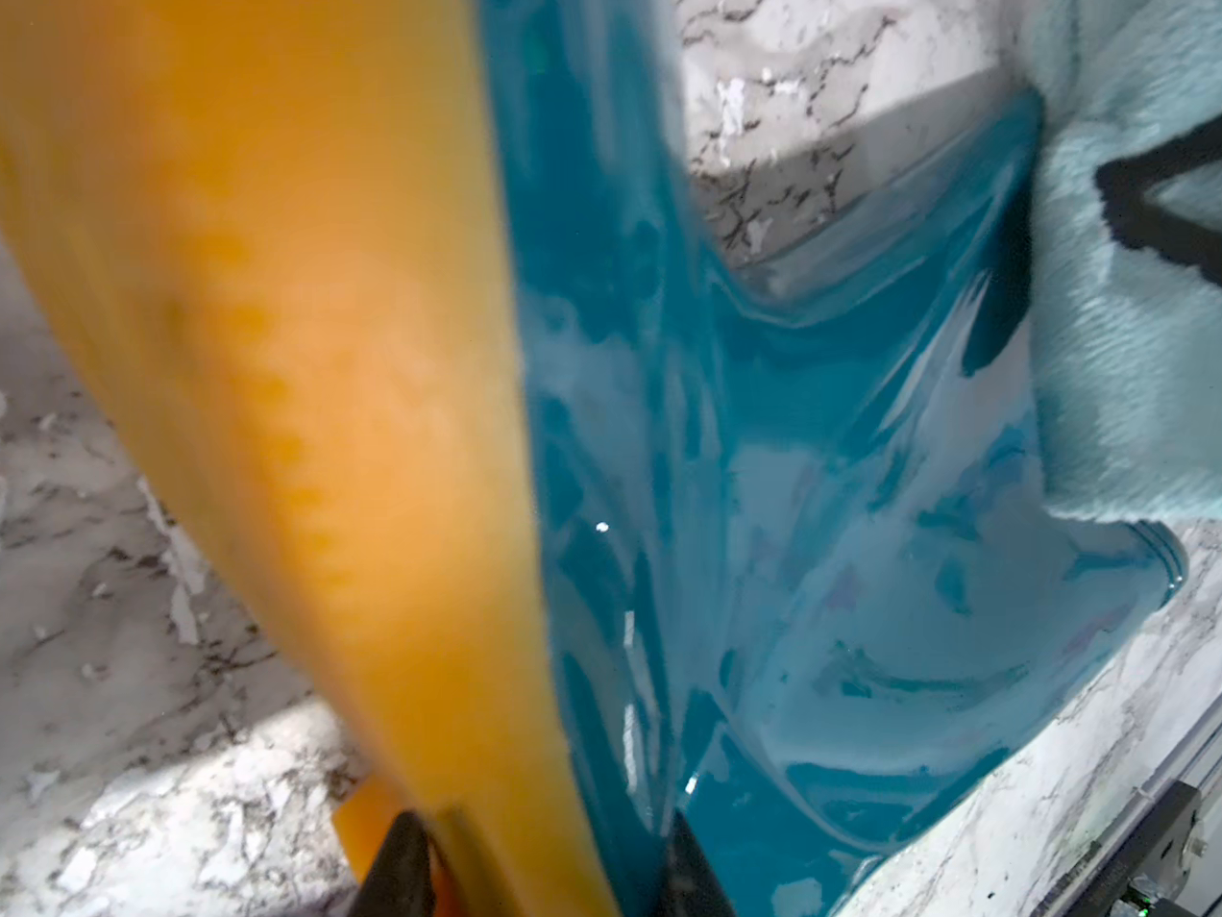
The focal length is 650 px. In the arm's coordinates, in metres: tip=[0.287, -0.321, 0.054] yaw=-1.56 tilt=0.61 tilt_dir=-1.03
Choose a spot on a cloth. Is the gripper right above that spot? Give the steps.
Cloth: pixel (1209, 408)
Where the gripper would land: (418, 710)
Offset right in the picture ≈ 0.155 m
Offset up in the picture ≈ 0.054 m
Picture right, in the arm's axes = (cos(yaw), sin(yaw)) = (cos(-1.56), sin(-1.56)) = (0.011, -1.000)
Picture up, in the arm's axes = (-sin(yaw), cos(yaw)) = (1.000, 0.011)
Move = offset right × picture right + offset up × picture up = 0.155 × (0.011, -1.000) + 0.054 × (1.000, 0.011) = (0.056, -0.154) m
Goal = tip + move = (0.287, -0.321) + (0.056, -0.154) = (0.343, -0.475) m
Distance to move = √(0.056² + (-0.154)²) = 0.164 m
Lined up (within 0.02 m)? 0.164 ≥ 0.02, so no
